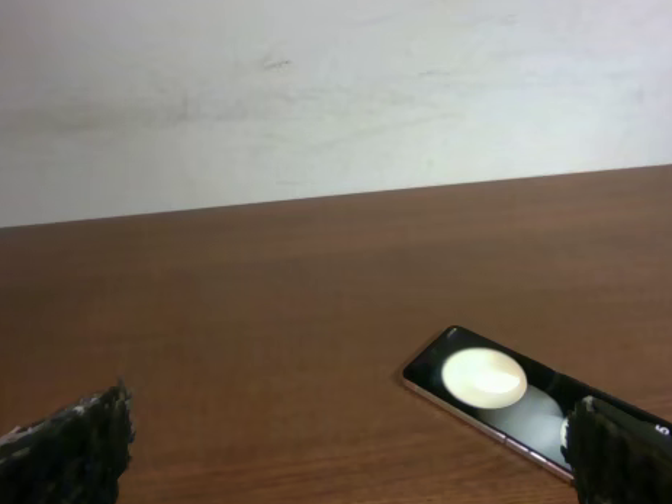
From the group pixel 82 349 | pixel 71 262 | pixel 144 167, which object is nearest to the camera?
pixel 82 349

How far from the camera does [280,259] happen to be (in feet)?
1.627

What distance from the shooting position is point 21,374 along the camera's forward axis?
1.244 feet

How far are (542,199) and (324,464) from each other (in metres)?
0.427

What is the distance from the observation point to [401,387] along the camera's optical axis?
32.6 centimetres

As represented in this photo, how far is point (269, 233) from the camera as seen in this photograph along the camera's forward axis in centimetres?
55.3

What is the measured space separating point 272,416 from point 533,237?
32.6 centimetres

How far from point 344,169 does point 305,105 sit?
0.094m

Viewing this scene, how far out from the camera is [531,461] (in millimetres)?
266

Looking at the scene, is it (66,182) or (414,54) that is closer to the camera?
(414,54)

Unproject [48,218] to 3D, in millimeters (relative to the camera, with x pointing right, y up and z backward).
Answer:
(-380, 44, -639)

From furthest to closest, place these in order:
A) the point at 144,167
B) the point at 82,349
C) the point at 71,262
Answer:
the point at 144,167, the point at 71,262, the point at 82,349

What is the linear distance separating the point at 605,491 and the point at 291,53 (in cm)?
54.3

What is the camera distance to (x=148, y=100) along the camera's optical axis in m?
0.565

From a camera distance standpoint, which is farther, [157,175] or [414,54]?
[157,175]

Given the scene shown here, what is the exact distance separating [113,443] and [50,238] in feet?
1.944

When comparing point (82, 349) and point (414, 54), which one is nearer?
point (82, 349)

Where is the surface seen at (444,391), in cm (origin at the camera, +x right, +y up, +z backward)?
(7.4, -9.5, -31.7)

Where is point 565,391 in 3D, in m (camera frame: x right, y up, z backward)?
(0.153, -0.093, -0.304)

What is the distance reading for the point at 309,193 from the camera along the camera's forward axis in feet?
2.068

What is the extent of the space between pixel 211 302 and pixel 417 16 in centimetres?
38.3

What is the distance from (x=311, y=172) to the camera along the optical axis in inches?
24.21

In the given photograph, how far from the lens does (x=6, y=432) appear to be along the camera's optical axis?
32.8cm
